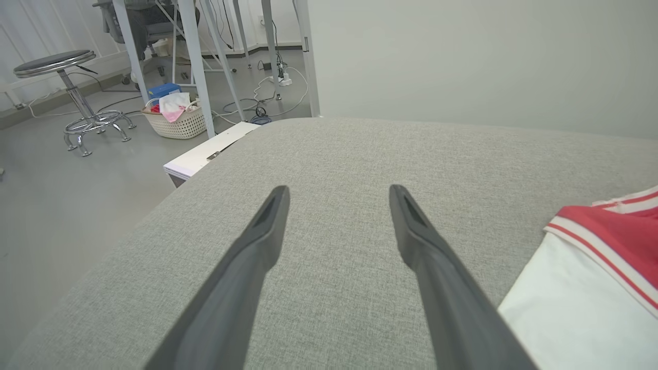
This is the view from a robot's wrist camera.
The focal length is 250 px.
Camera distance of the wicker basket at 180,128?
Somewhere near 1197 mm.

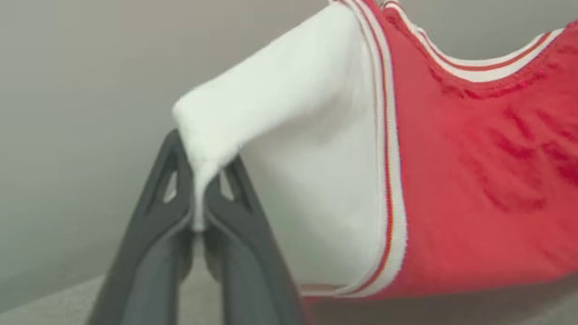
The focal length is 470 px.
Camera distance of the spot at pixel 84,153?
Somewhere near 462 mm.

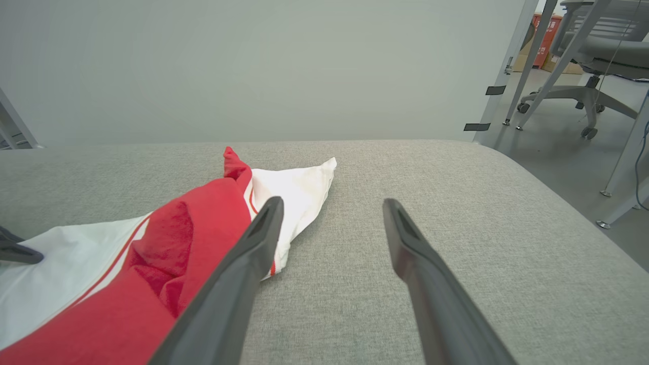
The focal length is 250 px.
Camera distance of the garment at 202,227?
Somewhere near 157 mm.

